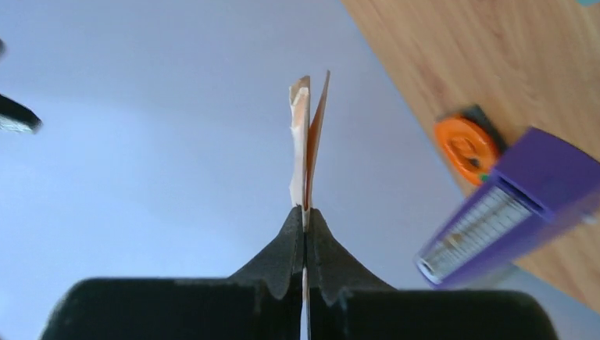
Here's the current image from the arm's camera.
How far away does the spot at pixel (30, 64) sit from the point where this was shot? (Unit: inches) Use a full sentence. The spot at pixel (30, 64) appears at a camera distance of 24.1 inches.
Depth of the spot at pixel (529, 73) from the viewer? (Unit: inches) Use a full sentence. Along the camera's viewing axis, the spot at pixel (529, 73) is 13.4 inches out.
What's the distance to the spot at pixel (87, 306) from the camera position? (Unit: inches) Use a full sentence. The distance from the camera to the spot at pixel (87, 306) is 1.3 inches.
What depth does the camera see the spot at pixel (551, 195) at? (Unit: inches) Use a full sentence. The spot at pixel (551, 195) is at a depth of 12.7 inches.
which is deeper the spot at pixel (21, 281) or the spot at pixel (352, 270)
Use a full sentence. Of the two, the spot at pixel (21, 281) and the spot at pixel (352, 270), the farther is the spot at pixel (21, 281).
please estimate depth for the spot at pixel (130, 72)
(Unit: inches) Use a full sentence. From the lens, the spot at pixel (130, 72) is about 24.7 inches away.
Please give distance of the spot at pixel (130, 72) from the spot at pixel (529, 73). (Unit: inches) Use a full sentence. In the real scene, the spot at pixel (130, 72) and the spot at pixel (529, 73) are separated by 24.6 inches, point to point.
